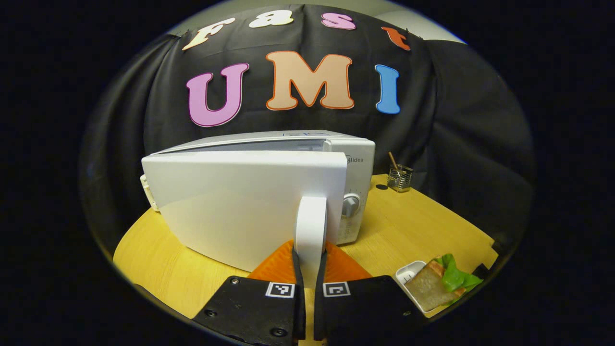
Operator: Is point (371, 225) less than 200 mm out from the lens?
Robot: Nope
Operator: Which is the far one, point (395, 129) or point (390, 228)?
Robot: Point (395, 129)
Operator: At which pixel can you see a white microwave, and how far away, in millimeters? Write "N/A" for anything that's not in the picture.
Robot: (358, 163), 218 mm
